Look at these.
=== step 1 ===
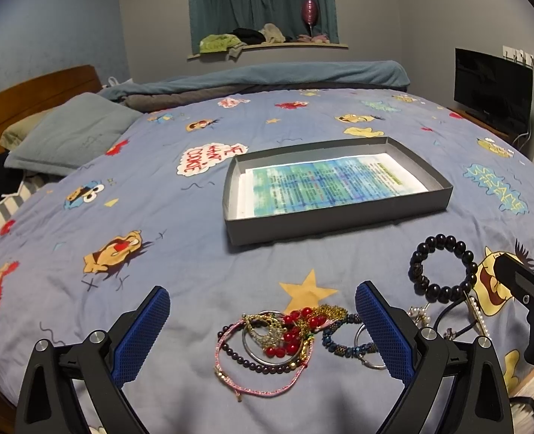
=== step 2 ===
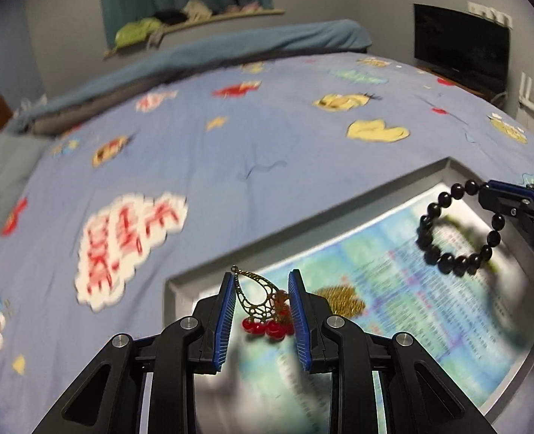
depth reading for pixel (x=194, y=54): 29.4 inches
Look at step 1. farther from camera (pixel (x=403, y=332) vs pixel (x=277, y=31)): Pixel (x=277, y=31)
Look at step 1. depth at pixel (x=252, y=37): 72.7 inches
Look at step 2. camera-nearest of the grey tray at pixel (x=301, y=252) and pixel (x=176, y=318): Pixel (x=176, y=318)
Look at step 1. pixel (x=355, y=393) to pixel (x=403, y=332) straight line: 4.7 inches
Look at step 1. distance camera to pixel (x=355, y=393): 5.2 inches
